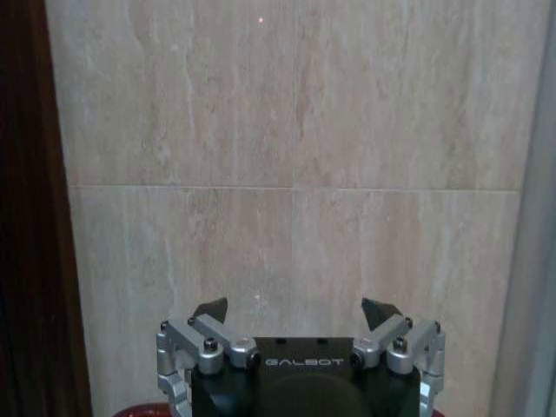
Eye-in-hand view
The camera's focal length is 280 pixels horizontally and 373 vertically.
distance from the spot at pixel (62, 87) to the spot at pixel (407, 283) (cm) = 42
the spot at pixel (62, 87) distance to camera (cm) = 29
the spot at pixel (146, 183) range from camera (cm) = 31
the spot at pixel (407, 283) depth (from camera) (cm) = 34
more remote of the spot at pixel (412, 282) and the spot at pixel (95, 95) = spot at pixel (412, 282)
the spot at pixel (268, 303) z distance from camera (cm) = 34
the spot at pixel (516, 105) depth (from camera) (cm) = 31
